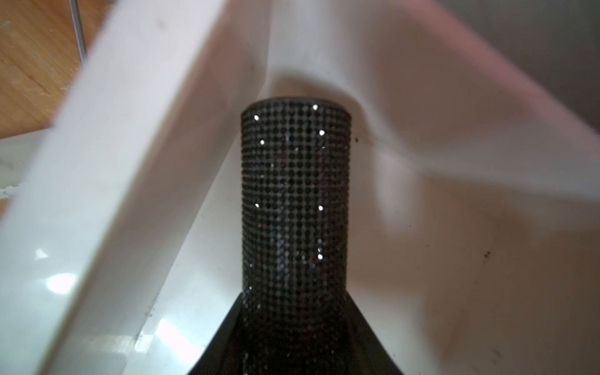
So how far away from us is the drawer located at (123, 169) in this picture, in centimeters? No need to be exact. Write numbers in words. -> Four centimetres.
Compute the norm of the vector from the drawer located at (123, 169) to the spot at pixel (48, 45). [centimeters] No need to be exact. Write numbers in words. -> Twenty-nine centimetres.
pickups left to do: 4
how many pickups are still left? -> there are 4 pickups left.
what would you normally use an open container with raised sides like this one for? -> holding or storing things
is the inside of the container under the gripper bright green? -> no, the inside of the container is white.
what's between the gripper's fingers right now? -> a dark, sparkly cylinder covered in tiny bead-like studs.
